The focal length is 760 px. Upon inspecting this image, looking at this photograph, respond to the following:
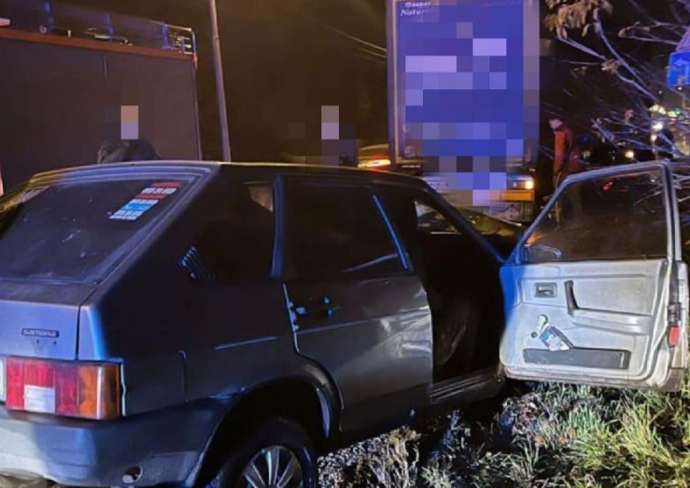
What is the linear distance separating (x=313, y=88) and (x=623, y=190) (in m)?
10.6

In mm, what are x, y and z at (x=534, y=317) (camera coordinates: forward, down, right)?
(4425, 430, 1102)

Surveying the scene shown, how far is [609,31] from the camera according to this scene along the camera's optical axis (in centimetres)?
553

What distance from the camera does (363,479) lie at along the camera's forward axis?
3866mm

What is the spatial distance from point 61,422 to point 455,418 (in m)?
2.81

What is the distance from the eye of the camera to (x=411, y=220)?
4.13 meters

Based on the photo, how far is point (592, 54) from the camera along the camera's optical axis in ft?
18.0

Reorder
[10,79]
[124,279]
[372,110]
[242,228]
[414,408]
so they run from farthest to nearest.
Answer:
[372,110]
[10,79]
[414,408]
[242,228]
[124,279]

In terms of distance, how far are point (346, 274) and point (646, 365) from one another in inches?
67.7

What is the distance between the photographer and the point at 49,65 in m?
8.37

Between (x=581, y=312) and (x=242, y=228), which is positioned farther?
(x=581, y=312)

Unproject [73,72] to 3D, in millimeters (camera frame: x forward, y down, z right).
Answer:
(8726, -1932, -3062)

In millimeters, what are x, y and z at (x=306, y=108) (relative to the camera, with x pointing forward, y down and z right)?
(10146, -1775, -501)

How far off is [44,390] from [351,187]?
5.97 ft

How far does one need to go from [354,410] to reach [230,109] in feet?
82.0

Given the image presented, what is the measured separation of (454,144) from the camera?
1097cm

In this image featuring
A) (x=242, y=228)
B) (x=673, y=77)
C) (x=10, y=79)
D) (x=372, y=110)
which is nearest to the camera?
(x=242, y=228)

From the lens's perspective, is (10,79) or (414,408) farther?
(10,79)

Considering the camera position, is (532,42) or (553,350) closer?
(553,350)

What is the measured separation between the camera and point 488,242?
15.6 feet

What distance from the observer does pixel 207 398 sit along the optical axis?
109 inches

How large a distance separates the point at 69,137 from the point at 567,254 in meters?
6.09

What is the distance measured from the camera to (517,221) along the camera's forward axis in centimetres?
1068
